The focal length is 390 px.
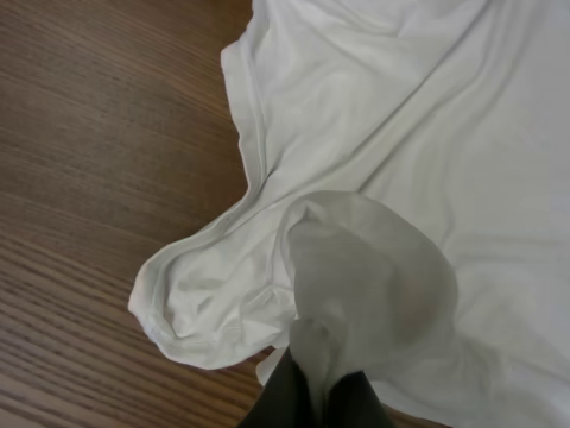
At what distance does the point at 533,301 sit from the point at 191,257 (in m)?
0.263

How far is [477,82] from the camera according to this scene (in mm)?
282

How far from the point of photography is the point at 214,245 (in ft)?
0.840

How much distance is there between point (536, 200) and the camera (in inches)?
11.24

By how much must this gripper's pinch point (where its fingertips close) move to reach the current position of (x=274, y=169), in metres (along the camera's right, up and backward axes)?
(-0.015, 0.064, -0.172)

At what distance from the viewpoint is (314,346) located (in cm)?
8.4

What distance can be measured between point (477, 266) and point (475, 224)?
0.107 feet

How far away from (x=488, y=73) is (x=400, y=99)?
77 mm

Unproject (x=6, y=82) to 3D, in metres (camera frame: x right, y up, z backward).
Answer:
(-0.170, 0.081, -0.253)

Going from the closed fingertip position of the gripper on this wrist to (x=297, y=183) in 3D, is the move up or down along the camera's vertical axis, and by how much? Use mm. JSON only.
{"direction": "up", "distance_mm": 55}

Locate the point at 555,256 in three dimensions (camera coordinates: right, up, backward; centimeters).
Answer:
(21.6, -3.4, -28.6)

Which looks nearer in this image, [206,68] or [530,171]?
[206,68]

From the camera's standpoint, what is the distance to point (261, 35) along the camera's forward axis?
26.7 centimetres

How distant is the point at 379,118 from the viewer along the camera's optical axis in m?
0.274

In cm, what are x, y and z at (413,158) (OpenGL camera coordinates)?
(9.5, 4.1, -27.6)

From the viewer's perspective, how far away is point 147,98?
0.853 feet

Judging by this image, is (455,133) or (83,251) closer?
(83,251)

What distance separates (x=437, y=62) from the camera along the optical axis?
0.915 feet

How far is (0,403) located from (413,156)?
311 mm

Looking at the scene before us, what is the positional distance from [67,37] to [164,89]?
0.066 meters

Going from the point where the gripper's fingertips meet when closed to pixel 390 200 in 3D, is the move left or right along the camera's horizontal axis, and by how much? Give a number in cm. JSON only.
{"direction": "right", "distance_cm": 6.8}

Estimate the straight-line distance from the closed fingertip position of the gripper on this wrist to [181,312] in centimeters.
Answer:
17.1

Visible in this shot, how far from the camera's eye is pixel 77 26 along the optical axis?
257 millimetres

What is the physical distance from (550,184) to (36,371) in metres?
0.386

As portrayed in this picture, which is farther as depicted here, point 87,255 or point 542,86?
point 542,86
